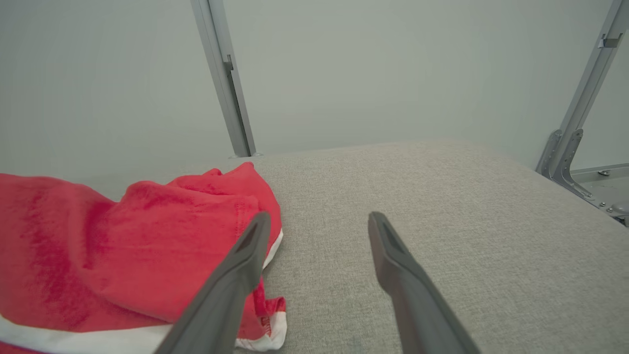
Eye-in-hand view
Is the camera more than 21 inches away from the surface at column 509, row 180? no
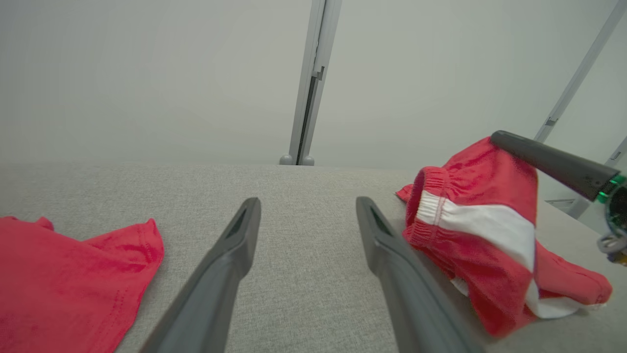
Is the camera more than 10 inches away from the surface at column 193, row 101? yes
